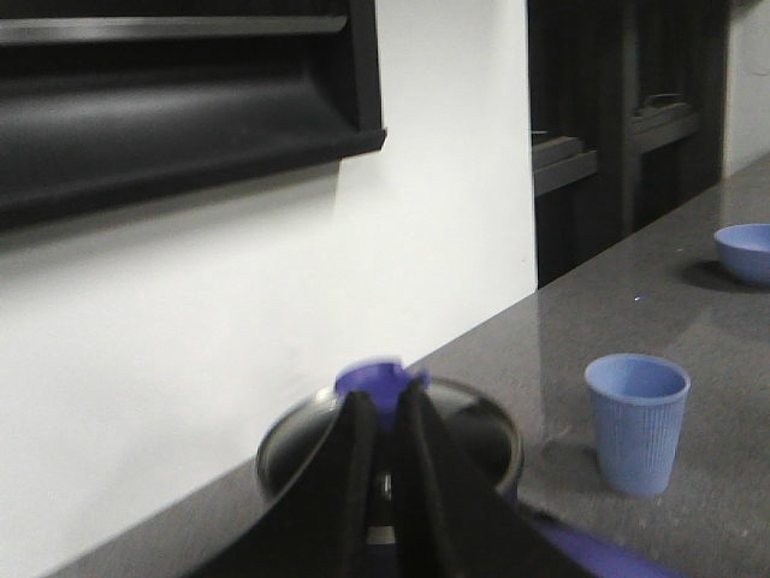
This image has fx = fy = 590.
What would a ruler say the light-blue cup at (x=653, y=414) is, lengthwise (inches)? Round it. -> 5 inches
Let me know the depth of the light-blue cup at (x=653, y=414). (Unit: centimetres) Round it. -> 50 centimetres
